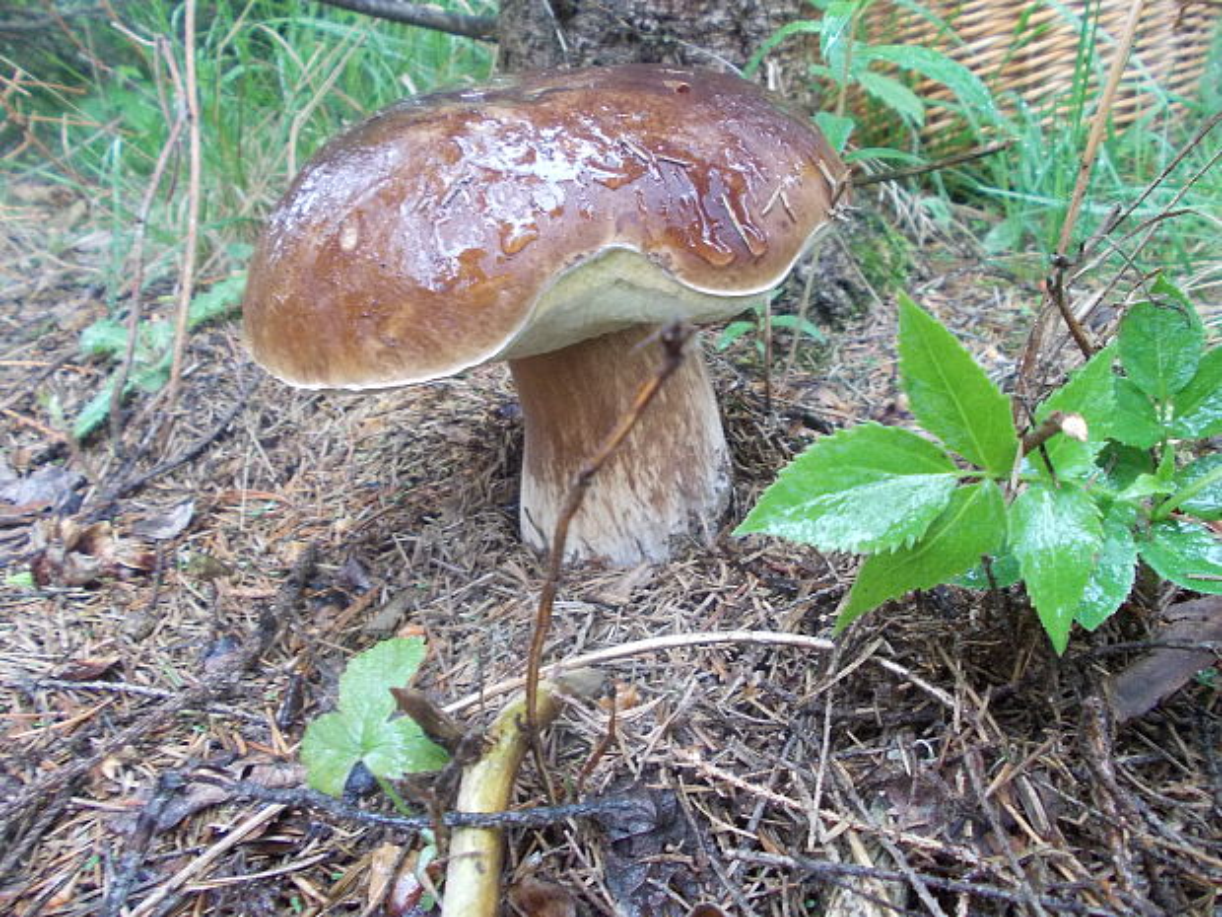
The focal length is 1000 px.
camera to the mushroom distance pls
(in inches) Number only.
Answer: 10.0
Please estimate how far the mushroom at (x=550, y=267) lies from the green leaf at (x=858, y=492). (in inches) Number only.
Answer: 3.7
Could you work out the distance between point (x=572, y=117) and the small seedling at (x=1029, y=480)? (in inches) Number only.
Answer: 6.0
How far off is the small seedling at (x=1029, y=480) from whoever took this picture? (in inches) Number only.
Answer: 9.0
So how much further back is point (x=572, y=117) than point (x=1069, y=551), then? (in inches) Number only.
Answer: 2.3
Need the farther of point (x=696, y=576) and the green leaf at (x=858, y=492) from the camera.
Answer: point (x=696, y=576)
